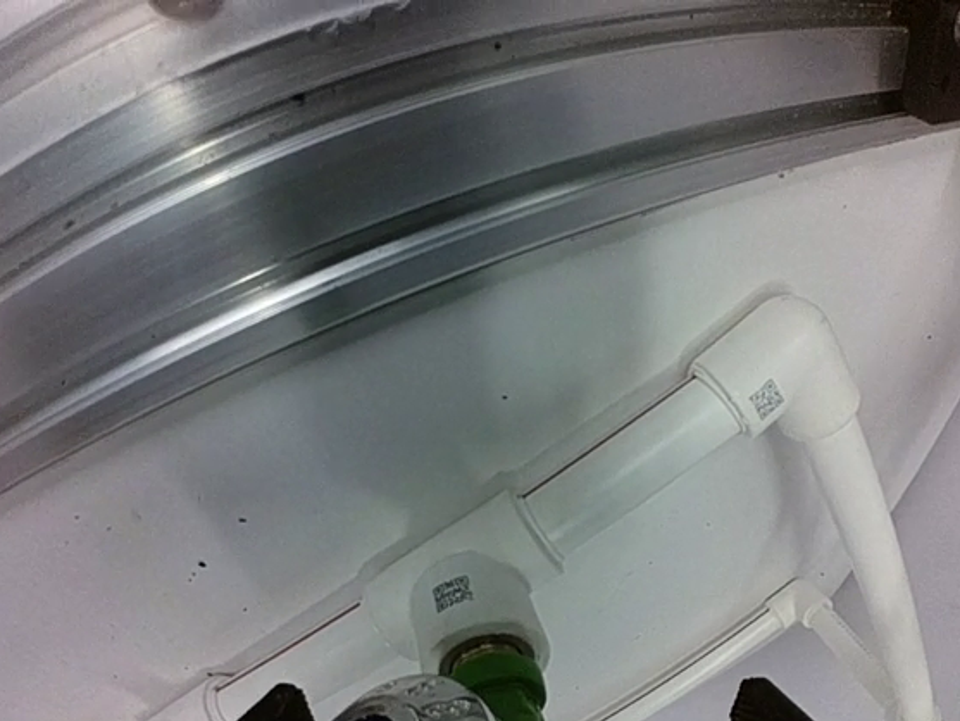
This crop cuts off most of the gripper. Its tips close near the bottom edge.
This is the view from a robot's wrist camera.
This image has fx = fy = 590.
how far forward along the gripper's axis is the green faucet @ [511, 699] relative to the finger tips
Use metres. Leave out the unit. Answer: 0.035
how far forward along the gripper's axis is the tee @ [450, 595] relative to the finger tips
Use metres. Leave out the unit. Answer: 0.066
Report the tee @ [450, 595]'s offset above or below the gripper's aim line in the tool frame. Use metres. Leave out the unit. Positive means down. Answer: 0.035
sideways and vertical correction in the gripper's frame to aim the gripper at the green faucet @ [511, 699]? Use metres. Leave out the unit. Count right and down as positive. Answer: -0.005, 0.044
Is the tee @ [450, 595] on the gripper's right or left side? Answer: left
